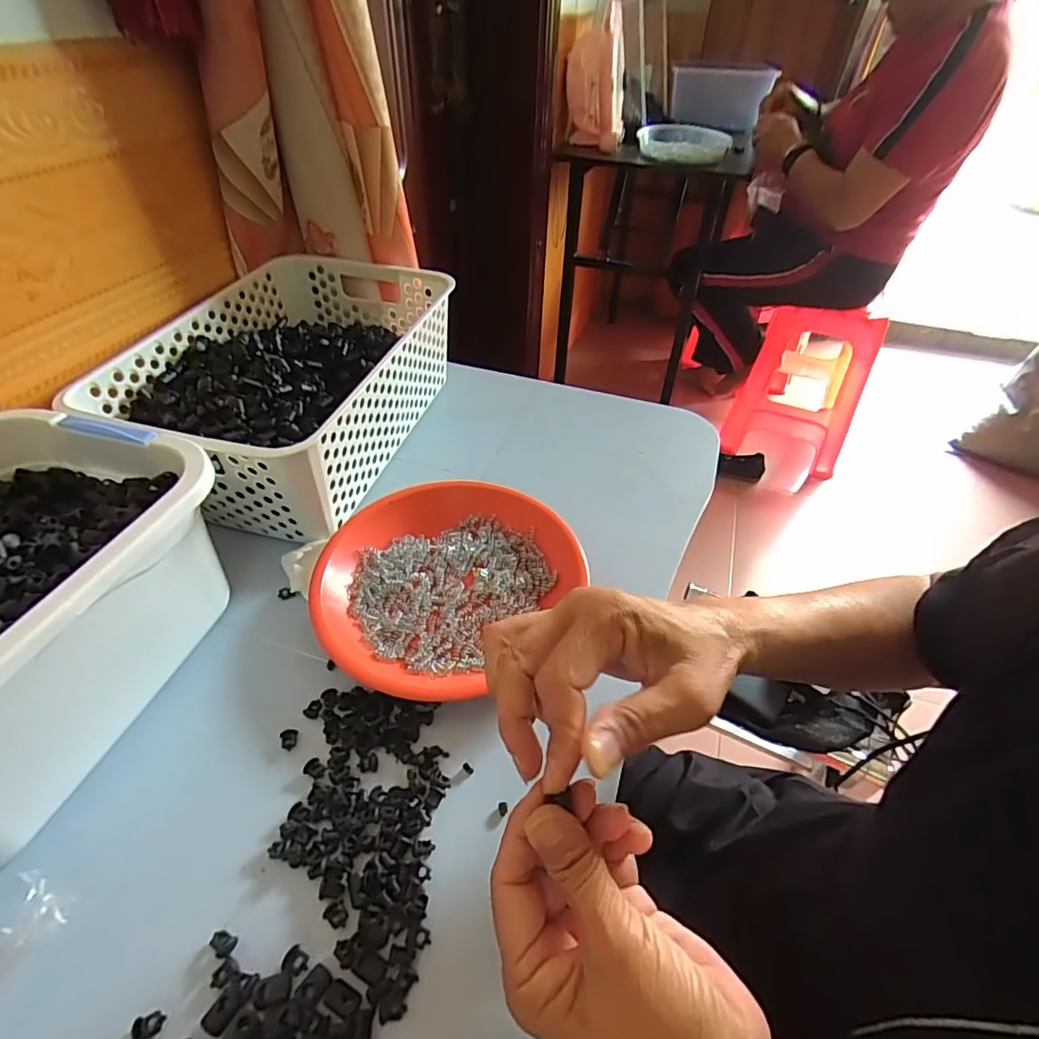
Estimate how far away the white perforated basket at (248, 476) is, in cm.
50.7
